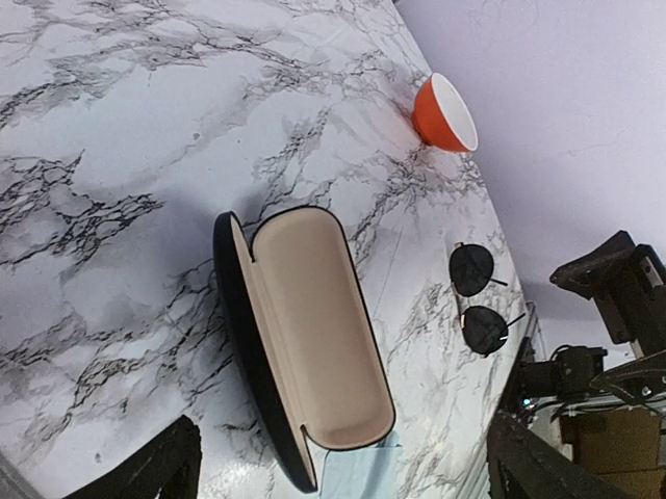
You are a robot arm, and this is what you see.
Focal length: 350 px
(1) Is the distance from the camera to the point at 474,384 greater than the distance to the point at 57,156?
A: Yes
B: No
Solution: A
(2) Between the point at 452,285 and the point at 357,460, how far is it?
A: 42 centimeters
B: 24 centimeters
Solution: B
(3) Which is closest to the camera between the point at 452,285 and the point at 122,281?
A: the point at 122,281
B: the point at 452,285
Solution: A
